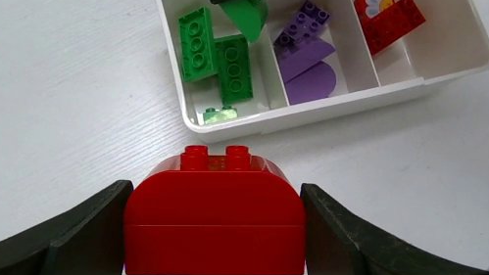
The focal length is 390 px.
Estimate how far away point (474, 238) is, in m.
0.39
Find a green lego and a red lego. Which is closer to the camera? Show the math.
Green lego: at (194, 24), depth: about 35.9 cm
Red lego: at (205, 215), depth: about 13.3 cm
Depths: 13.3 < 35.9
Closer: red lego
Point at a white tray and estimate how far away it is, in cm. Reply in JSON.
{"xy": [449, 47], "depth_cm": 36.7}
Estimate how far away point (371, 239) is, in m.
0.09
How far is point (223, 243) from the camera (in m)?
0.14
